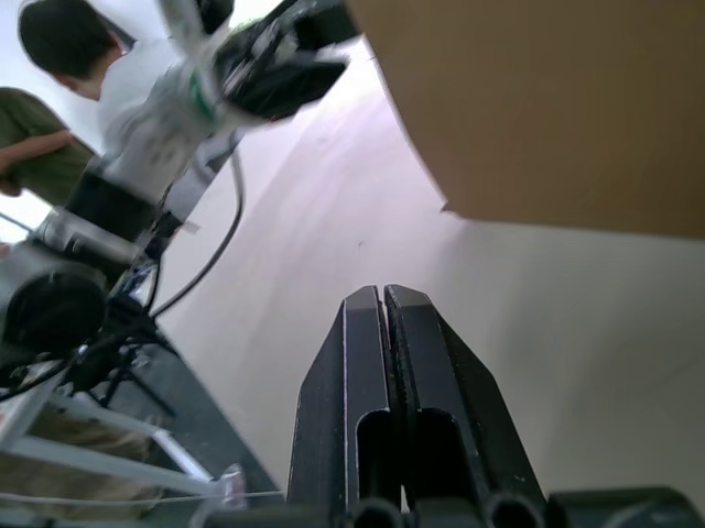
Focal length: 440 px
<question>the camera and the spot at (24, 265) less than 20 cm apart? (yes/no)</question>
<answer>no</answer>
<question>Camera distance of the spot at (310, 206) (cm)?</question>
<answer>38.5 cm</answer>
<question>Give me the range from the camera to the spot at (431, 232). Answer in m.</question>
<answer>0.251 m</answer>
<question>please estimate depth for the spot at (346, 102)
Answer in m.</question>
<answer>0.456 m</answer>
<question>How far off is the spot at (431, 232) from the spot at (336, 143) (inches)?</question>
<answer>8.0 in</answer>
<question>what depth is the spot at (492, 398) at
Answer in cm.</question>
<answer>6.6 cm</answer>
